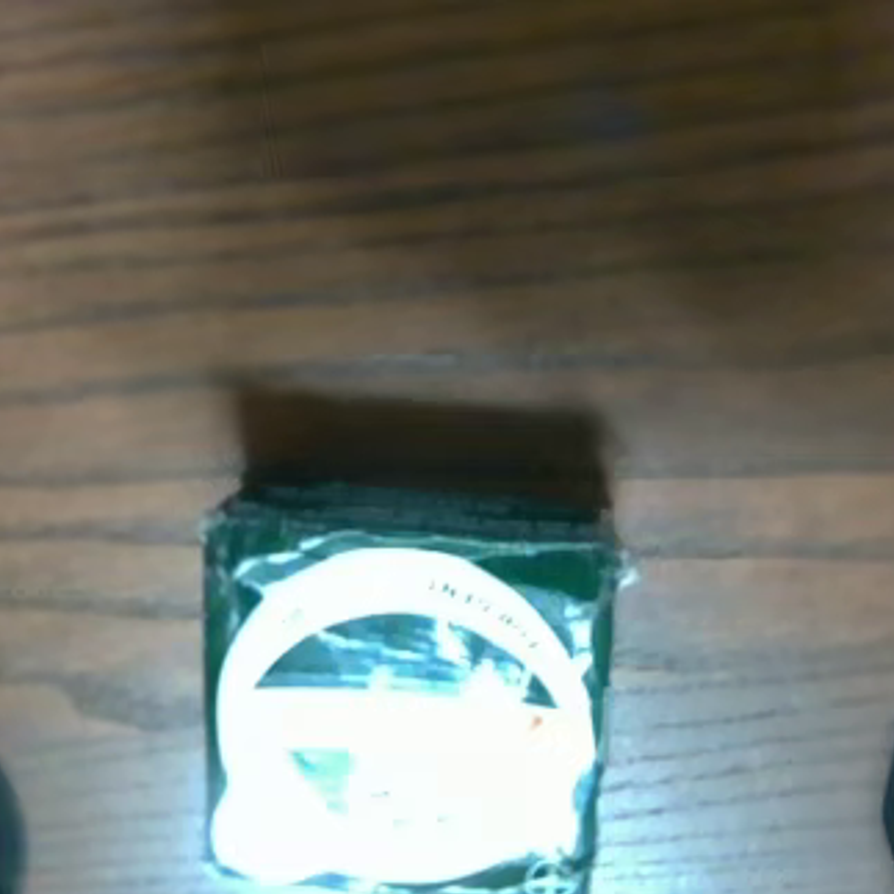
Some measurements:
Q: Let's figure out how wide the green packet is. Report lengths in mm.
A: Approximately 59 mm.
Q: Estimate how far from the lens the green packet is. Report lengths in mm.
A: Approximately 132 mm.
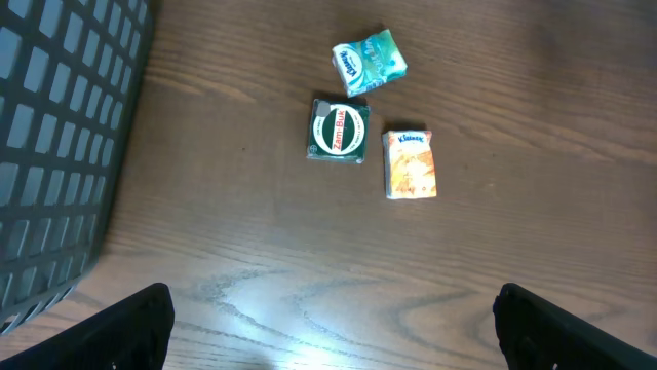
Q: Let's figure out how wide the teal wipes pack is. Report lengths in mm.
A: Approximately 68 mm.
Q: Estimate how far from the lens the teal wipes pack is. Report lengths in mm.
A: Approximately 357 mm.
